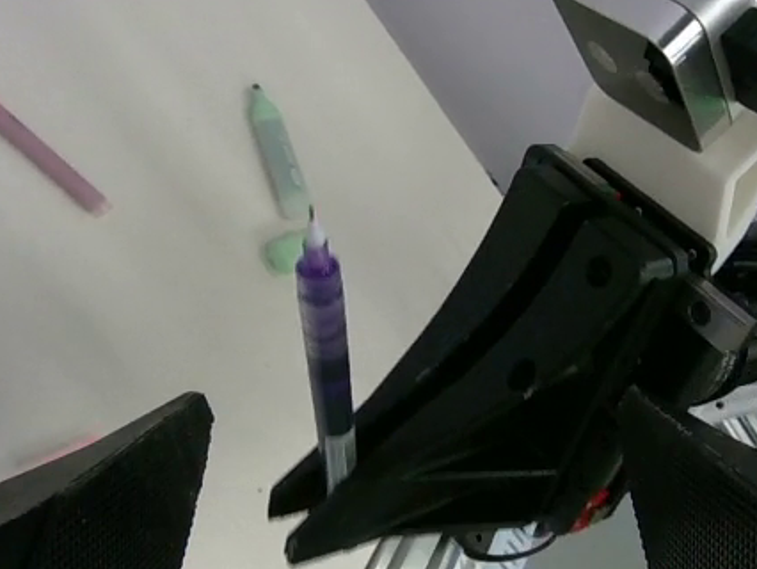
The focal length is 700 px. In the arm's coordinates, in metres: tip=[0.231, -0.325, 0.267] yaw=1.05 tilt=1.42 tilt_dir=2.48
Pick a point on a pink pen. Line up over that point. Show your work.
Pink pen: pixel (25, 137)
Where the gripper would land: (335, 432)
Offset right in the picture ≈ -0.052 m
Offset up in the picture ≈ 0.204 m
Picture right, in the arm's axes = (cos(yaw), sin(yaw)) = (cos(1.05), sin(1.05)) = (0.498, 0.867)
Picture up, in the arm's axes = (-sin(yaw), cos(yaw)) = (-0.867, 0.498)
Move = offset right × picture right + offset up × picture up = -0.052 × (0.498, 0.867) + 0.204 × (-0.867, 0.498) = (-0.203, 0.057) m
Target = tip + move = (0.231, -0.325) + (-0.203, 0.057) = (0.028, -0.268) m
Distance to move = √((-0.203)² + 0.057²) = 0.211 m
Lined up already (within 0.02 m)? 0.211 ≥ 0.02, so no
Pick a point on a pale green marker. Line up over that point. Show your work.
Pale green marker: pixel (274, 155)
Where the gripper would land: (335, 432)
Offset right in the picture ≈ 0.098 m (as if seen from straight overhead; perspective puts the point's pixel left of the landing spot)
Offset up in the picture ≈ 0.280 m
Picture right, in the arm's axes = (cos(yaw), sin(yaw)) = (cos(1.05), sin(1.05)) = (0.498, 0.867)
Picture up, in the arm's axes = (-sin(yaw), cos(yaw)) = (-0.867, 0.498)
Move = offset right × picture right + offset up × picture up = 0.098 × (0.498, 0.867) + 0.280 × (-0.867, 0.498) = (-0.194, 0.224) m
Target = tip + move = (0.231, -0.325) + (-0.194, 0.224) = (0.037, -0.101) m
Distance to move = √((-0.194)² + 0.224²) = 0.296 m
Lined up already (within 0.02 m)? 0.296 ≥ 0.02, so no
